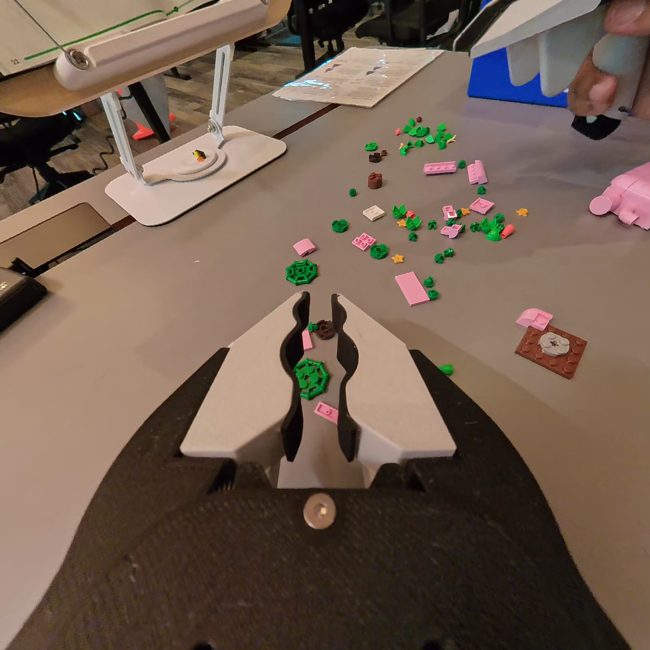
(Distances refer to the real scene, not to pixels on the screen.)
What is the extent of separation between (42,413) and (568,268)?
416 millimetres

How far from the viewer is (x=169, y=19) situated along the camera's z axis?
0.22m

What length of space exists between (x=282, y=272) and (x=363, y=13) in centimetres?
298.1

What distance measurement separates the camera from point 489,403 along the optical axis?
0.552 feet

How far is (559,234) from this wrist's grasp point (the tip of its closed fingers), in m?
0.23

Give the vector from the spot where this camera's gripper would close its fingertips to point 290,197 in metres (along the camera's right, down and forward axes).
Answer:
(-0.040, -0.135, 0.167)

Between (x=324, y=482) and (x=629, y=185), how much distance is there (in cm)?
33.3

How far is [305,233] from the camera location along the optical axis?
28.1cm

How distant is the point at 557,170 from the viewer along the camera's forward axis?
28.7 centimetres

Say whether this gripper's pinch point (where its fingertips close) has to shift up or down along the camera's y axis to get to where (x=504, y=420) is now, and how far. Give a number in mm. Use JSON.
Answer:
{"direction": "down", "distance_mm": 71}

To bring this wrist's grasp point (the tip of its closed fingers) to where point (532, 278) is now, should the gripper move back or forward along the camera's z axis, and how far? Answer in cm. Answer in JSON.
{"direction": "forward", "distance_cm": 6.3}

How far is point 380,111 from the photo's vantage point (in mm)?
424

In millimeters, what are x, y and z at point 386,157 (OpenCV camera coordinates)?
(78, -212, 345)

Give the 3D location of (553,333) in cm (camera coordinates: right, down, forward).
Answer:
(15.3, 0.6, 18.2)

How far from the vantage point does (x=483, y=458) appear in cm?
6.3

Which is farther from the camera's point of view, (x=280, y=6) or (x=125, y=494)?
(x=280, y=6)

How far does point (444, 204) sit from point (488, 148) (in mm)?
126

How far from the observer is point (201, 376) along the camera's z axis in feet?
0.28

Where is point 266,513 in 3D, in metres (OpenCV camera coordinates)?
(-0.011, 0.034, 0.050)

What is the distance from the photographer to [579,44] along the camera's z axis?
0.18 m

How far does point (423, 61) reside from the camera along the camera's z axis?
20.28 inches

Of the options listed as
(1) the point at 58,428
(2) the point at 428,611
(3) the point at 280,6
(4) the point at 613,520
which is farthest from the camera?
(3) the point at 280,6

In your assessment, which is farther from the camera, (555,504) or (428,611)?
(555,504)

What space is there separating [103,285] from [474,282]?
34.5cm

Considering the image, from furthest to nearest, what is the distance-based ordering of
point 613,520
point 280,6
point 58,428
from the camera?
point 280,6
point 58,428
point 613,520

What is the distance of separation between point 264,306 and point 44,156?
209.4 cm

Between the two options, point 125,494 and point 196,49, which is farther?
point 196,49
